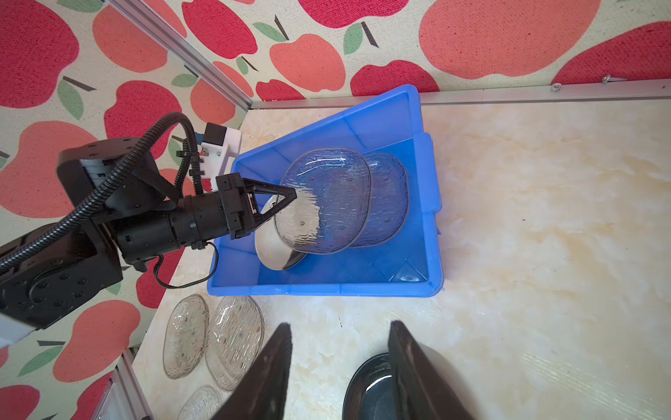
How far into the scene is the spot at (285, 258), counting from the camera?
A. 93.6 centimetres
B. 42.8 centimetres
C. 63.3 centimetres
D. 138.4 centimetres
B. 42.8 centimetres
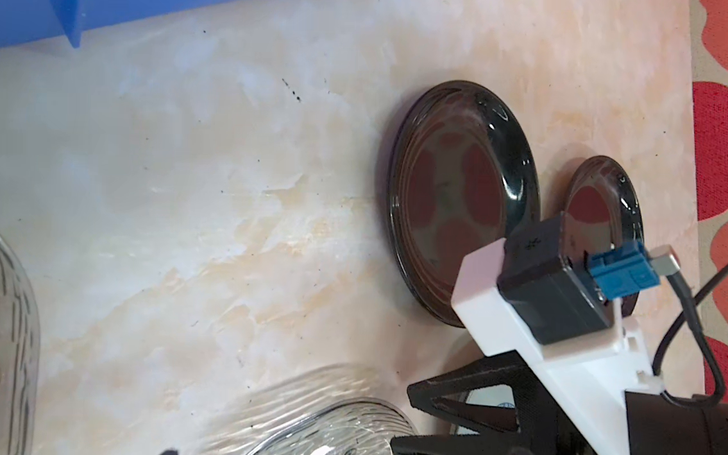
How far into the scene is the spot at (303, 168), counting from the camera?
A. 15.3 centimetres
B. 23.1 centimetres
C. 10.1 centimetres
B. 23.1 centimetres
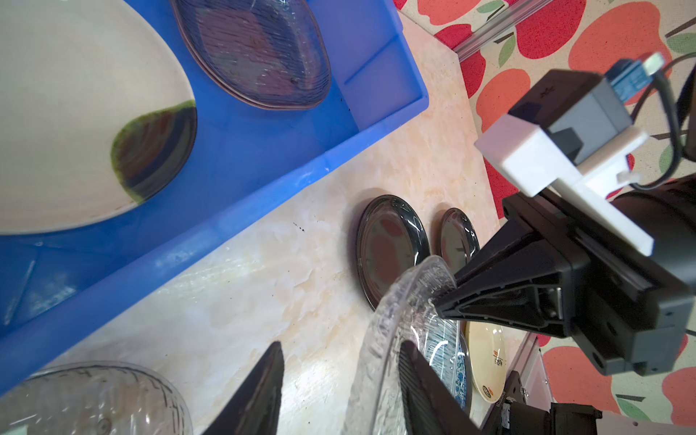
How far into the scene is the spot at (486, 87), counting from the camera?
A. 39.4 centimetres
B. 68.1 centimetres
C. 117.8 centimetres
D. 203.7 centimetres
B. 68.1 centimetres
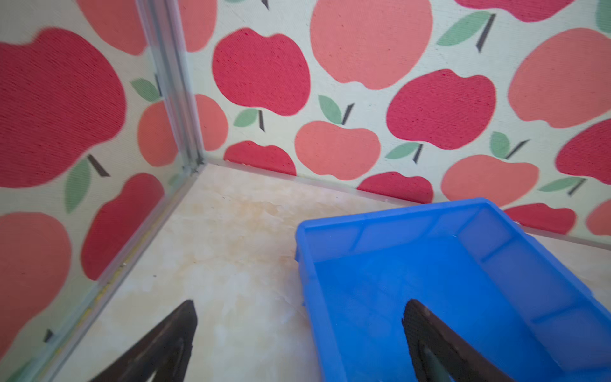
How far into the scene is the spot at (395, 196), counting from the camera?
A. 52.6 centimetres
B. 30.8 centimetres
A. 52.6 centimetres
